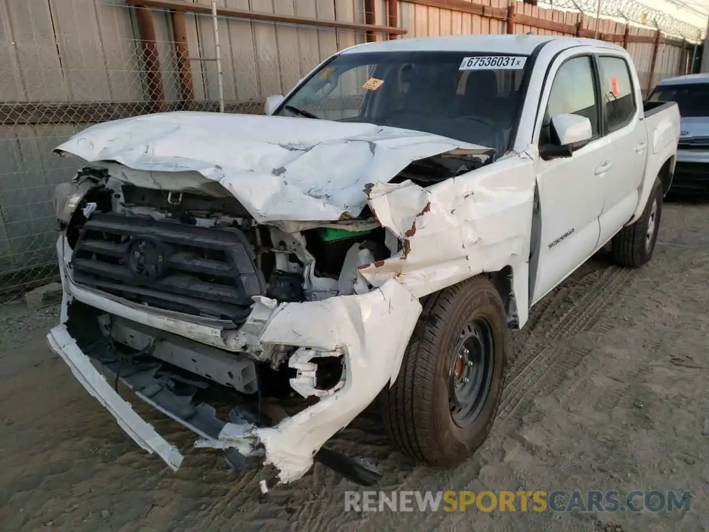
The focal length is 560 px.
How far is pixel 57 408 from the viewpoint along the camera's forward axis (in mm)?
3279

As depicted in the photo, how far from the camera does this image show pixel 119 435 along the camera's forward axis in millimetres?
3020

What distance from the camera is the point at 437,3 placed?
29.1 feet

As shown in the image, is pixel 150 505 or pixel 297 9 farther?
pixel 297 9

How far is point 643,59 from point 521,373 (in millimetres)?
16612

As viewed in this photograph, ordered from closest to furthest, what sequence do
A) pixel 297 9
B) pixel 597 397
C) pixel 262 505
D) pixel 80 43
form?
pixel 262 505 < pixel 597 397 < pixel 80 43 < pixel 297 9

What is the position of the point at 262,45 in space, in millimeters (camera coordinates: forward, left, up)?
(6473, 1074, 2564)

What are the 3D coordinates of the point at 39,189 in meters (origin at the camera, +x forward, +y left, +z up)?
(5.08, 2.88, 0.70)

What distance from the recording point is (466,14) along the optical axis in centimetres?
971

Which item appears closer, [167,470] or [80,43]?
[167,470]

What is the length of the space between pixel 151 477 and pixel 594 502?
6.82ft

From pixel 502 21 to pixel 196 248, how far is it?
10.2m

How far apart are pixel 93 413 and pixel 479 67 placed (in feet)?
10.1

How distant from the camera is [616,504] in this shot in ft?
8.18

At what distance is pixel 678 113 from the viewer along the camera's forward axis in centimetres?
595

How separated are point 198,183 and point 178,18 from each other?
13.4ft

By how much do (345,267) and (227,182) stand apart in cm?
56

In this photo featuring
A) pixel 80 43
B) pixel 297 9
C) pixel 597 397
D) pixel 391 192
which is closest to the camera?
pixel 391 192

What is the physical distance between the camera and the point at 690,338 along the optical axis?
4.05 meters

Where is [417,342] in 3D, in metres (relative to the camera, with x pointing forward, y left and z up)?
(2.33, -0.27, -0.32)

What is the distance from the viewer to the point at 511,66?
3320mm

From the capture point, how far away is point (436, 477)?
2.68 metres
